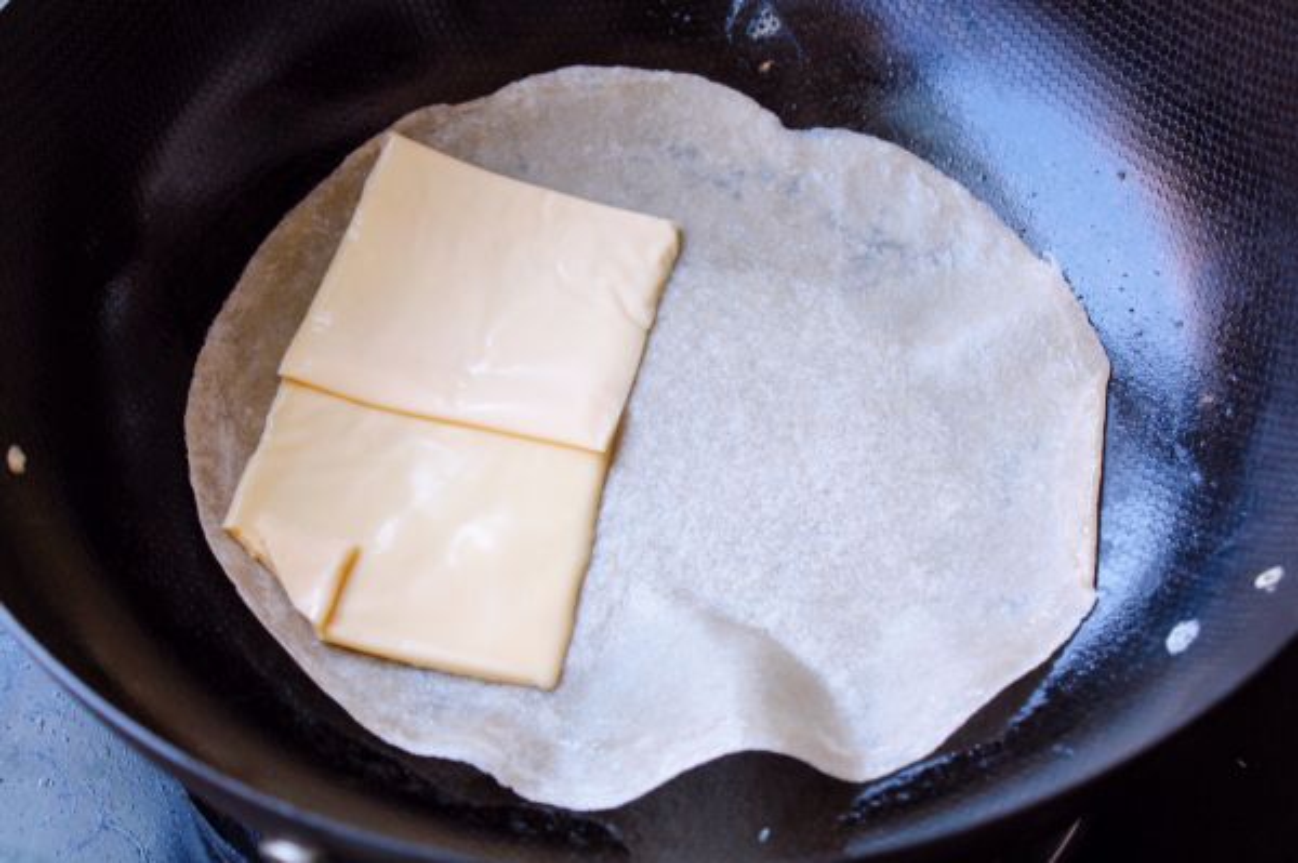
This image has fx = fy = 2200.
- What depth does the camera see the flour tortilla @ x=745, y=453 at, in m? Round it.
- From the lens, the flour tortilla @ x=745, y=453 is about 0.55 meters away.
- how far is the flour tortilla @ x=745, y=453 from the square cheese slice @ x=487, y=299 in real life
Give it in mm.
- The distance separating the square cheese slice @ x=487, y=299 and the flour tortilla @ x=745, y=453 is roughly 77 millimeters.
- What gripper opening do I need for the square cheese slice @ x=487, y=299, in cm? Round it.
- The square cheese slice @ x=487, y=299 is roughly 9 centimeters across.
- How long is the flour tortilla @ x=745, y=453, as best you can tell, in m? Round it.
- Measured end to end, the flour tortilla @ x=745, y=453 is approximately 0.22 meters.
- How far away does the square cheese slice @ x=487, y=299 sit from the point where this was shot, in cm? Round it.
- The square cheese slice @ x=487, y=299 has a depth from the camera of 56 centimeters.
